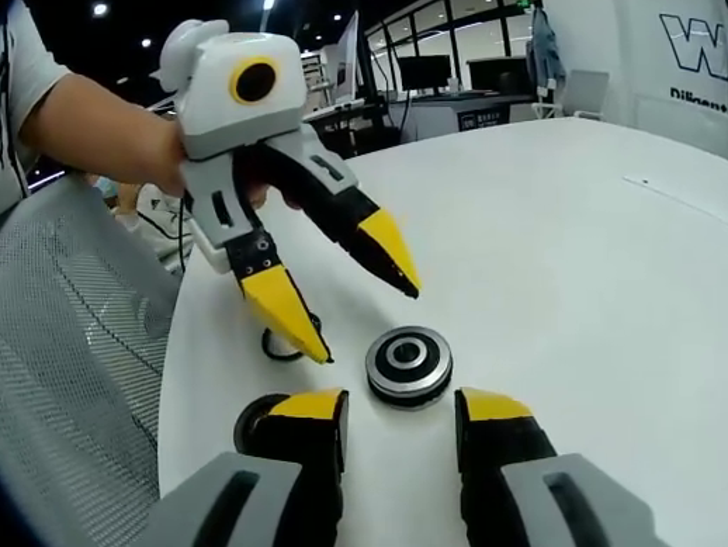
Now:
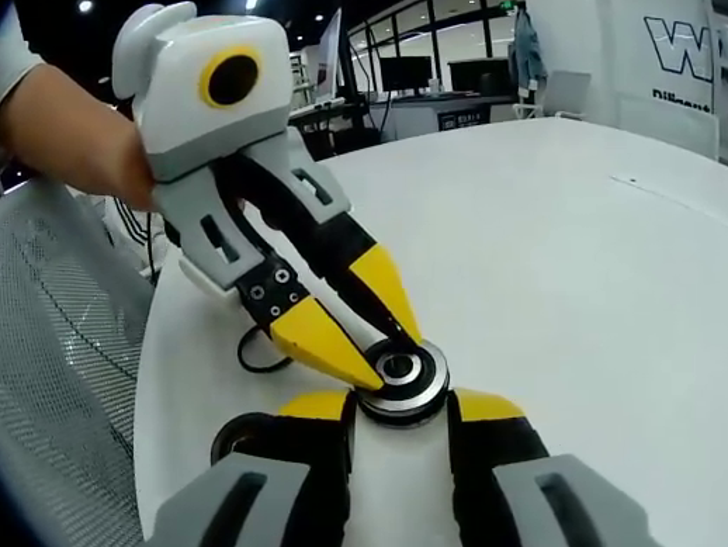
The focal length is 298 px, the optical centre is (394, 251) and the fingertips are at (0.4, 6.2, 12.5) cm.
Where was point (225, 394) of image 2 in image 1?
[248, 380]
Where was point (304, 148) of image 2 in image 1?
[317, 139]
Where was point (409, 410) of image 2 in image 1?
[413, 391]
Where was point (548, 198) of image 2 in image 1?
[560, 200]
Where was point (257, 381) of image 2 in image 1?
[280, 368]
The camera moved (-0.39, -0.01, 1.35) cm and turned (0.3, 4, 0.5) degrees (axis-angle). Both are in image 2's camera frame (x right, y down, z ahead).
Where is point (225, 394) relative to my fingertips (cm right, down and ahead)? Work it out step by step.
In image 1: (248, 380)
Lens distortion: too large to triangulate
Depth: about 13.4 cm
Right of the camera: about -9.5 cm
Down from the camera: about 8.1 cm
Offset = (right, down, depth) - fingertips = (-9.5, 8.1, 13.4) - (0.4, 6.2, 12.5) = (-9.9, 1.9, 0.9) cm
Between the fingers? no
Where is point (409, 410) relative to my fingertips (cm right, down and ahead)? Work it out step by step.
In image 1: (413, 391)
Lens distortion: too large to triangulate
Depth: about 10.8 cm
Right of the camera: about 0.6 cm
Down from the camera: about 6.4 cm
Offset = (right, down, depth) - fingertips = (0.6, 6.4, 10.8) - (0.4, 6.2, 12.5) = (0.2, 0.2, -1.7) cm
Between the fingers? yes
